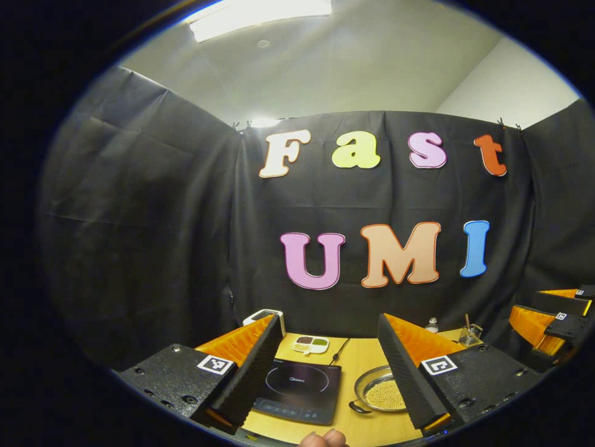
(1) Give me the range from the camera to the small divided dish located at (x=310, y=343).
Solution: around 73.8 cm
(2) What's the 3D distance the spot at (x=443, y=284) to the little bottle located at (x=432, y=325)?
Solution: around 21.9 cm
(3) I'd like to know the distance between the spot at (x=237, y=133) and the small divided dish located at (x=310, y=343).
Solution: around 140.6 cm
